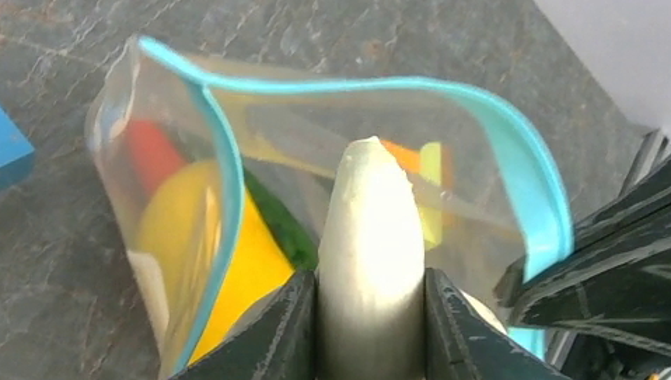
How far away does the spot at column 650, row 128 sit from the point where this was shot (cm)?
Looks like 68.5 cm.
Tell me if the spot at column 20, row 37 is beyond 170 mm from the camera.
yep
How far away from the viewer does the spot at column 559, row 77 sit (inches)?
That's 24.5 in.
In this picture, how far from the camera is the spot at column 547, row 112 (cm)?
58.4 cm from the camera.
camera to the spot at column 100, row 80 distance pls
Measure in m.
That's 0.358 m.
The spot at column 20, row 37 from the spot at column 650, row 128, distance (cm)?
About 64.0 cm.
